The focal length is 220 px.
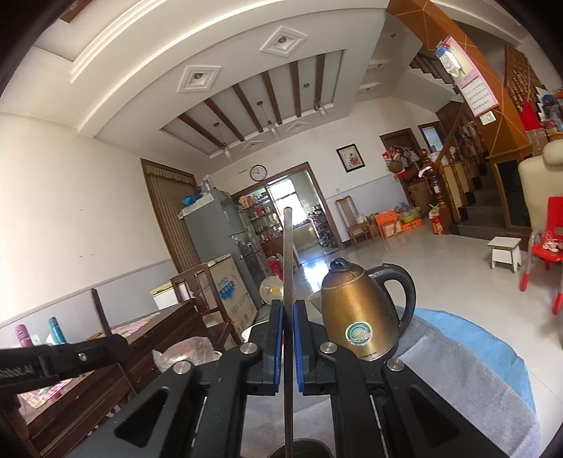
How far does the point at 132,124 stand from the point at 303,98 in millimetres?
2690

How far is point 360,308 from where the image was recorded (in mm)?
373

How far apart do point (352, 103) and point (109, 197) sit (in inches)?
174.37

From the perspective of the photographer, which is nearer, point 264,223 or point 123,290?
point 123,290

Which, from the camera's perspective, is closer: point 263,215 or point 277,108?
point 277,108

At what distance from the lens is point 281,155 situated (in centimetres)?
444.2

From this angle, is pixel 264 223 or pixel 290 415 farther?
pixel 264 223

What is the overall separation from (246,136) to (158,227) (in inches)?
96.09

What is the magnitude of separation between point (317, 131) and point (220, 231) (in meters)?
3.169

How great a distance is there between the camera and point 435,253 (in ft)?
6.932

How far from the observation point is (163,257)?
2.261 metres

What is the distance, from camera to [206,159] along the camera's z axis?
3727 mm

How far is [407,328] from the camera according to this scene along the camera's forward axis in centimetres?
43.4

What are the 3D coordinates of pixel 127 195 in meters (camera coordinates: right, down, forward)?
(-1.773, -0.595, 1.918)

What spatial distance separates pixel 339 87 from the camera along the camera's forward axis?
113.27 inches

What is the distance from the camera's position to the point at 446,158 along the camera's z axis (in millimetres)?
2196

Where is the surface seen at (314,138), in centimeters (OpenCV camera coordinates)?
(64.6, -242.3, 432.1)
